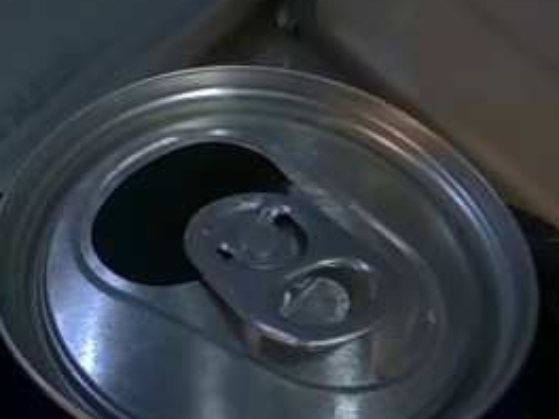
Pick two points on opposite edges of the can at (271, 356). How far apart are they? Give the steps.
Real size ~ 4.4 cm
Edges: (7, 356), (526, 356)
Size in pixels = 526 - 7 = 519 px
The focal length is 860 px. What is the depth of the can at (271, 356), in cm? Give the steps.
Depth = focal length * real size / size in pixels = 860 * 4.4 / 519 = 7.3 cm
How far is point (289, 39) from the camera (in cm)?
73.4
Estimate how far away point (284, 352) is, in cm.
7.3
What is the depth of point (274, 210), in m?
0.08
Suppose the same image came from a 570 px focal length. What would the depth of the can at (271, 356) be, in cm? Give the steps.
Depth = focal length * real size / size in pixels = 570 * 4.4 / 519 = 4.8 cm
